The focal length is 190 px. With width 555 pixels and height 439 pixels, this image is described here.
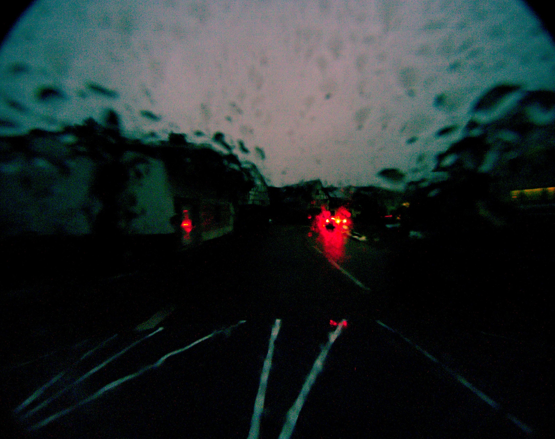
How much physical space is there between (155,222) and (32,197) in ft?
12.2

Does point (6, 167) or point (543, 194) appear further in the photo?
point (543, 194)

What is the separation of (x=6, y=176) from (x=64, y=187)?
148 centimetres

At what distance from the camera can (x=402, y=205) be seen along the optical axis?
26344 mm

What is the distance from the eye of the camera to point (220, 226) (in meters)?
14.0

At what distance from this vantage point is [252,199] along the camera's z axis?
3375 centimetres

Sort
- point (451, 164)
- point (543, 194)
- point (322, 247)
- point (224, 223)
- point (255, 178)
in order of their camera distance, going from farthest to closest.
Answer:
point (255, 178) → point (451, 164) → point (543, 194) → point (224, 223) → point (322, 247)

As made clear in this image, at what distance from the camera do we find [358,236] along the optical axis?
15.0 m

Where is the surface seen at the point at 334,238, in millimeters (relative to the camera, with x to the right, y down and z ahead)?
(4510, 1313, 15748)

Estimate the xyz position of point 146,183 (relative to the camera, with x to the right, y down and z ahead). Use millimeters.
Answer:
(-5133, -1484, 7605)

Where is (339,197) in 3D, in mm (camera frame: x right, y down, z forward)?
(14830, -5812, 47632)

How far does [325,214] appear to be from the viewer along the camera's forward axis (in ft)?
134

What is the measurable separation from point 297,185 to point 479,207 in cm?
2963

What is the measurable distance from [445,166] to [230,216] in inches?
1044

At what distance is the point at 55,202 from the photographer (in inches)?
267

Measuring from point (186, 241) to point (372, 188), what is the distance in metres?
63.4

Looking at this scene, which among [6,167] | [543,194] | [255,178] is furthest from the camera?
[255,178]

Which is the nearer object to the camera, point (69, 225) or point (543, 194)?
point (69, 225)

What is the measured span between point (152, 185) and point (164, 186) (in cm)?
42

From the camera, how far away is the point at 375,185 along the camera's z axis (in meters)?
63.2

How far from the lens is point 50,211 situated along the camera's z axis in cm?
676

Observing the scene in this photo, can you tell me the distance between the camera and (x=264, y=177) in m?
34.7

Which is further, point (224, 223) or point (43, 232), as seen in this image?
point (224, 223)
